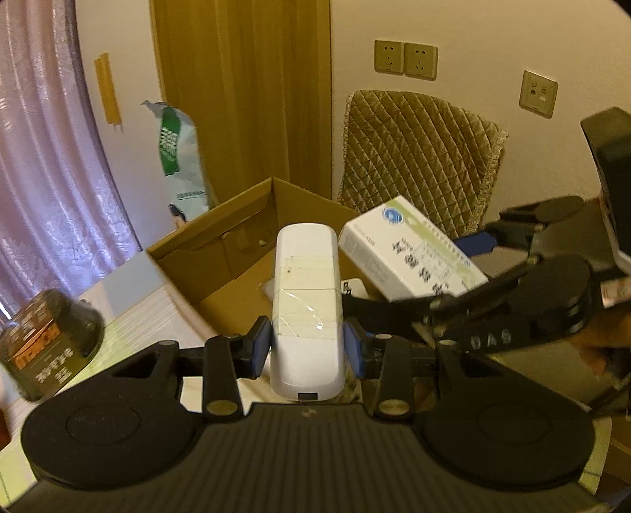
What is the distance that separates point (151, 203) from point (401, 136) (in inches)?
28.80

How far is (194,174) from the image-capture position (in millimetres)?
337

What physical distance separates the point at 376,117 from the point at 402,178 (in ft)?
0.554

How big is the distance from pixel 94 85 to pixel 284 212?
89.8 centimetres

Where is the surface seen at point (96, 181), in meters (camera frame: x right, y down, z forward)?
(-0.907, -0.301, 0.986)

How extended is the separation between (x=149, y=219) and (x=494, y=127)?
1.060m

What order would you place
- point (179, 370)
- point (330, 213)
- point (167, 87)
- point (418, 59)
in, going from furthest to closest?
point (418, 59) → point (167, 87) → point (330, 213) → point (179, 370)

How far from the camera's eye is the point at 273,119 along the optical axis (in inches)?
25.50

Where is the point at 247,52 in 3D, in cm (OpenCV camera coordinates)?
(-12.7, -41.4, 50.0)

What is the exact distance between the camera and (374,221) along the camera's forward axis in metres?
0.215

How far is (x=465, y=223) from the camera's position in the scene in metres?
0.625

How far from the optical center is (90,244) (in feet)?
3.557

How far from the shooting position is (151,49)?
0.372m

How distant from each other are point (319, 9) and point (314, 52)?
130 mm

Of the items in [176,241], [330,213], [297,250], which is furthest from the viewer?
[330,213]

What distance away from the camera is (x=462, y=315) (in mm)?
132

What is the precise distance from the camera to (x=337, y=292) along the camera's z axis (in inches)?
6.26

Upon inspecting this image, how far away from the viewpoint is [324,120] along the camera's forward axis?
797 millimetres

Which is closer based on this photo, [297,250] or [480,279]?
[297,250]

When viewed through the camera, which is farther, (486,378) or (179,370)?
(179,370)

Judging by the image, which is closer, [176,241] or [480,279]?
[480,279]

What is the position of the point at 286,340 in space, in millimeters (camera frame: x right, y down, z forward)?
(-11, 44, 143)

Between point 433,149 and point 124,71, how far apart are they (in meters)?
0.756
